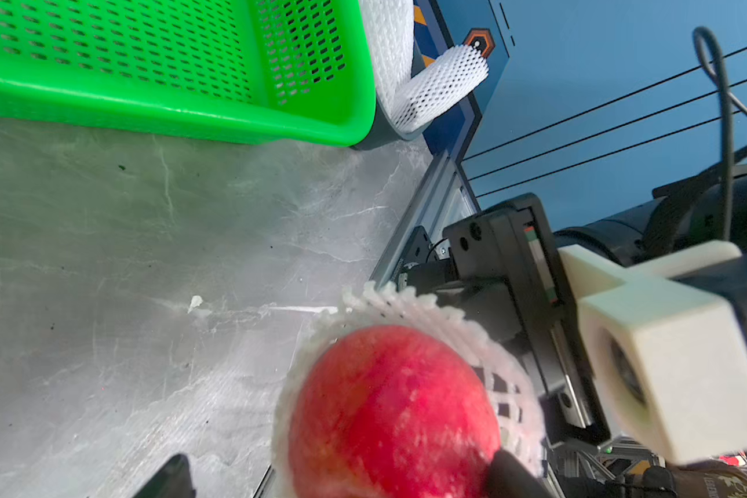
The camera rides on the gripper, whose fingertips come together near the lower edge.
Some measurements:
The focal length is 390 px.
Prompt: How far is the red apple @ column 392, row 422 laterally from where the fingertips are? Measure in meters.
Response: Just about 0.011 m to the right.

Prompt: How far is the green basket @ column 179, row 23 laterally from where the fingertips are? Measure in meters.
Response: Just about 0.125 m to the left.

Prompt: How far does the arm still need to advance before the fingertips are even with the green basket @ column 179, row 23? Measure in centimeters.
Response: Estimated 27.6 cm.

